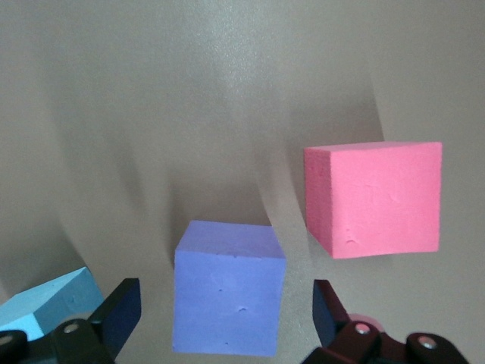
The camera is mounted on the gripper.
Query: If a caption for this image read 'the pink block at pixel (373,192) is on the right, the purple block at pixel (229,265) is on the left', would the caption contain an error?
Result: No.
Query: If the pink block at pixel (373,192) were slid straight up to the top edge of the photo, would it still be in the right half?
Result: Yes.
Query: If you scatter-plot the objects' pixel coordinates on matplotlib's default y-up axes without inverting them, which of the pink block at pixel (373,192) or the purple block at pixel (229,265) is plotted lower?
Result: The pink block.
